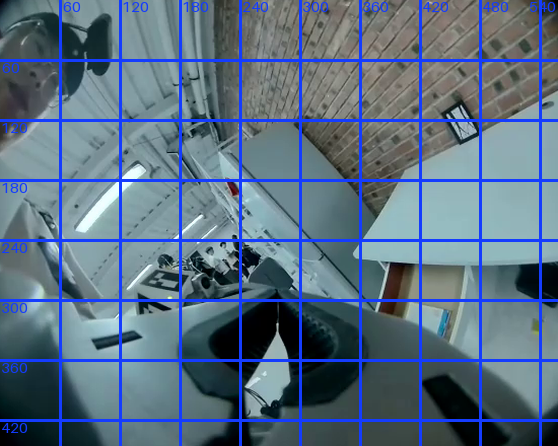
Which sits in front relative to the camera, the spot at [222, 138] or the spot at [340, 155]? The spot at [340, 155] is nearer the lens.
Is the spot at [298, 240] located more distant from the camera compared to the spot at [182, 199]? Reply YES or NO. NO
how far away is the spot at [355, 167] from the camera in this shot Roughly 938 millimetres from the viewpoint.
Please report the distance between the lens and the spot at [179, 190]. Depth: 2987 millimetres.
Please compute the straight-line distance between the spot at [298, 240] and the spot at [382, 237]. About 491 millimetres apart.
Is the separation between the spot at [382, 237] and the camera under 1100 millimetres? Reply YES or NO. YES
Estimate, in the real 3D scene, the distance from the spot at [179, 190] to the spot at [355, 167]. Around 3423 millimetres, point to point.
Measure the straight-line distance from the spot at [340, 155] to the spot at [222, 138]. I'd say 2104 millimetres.
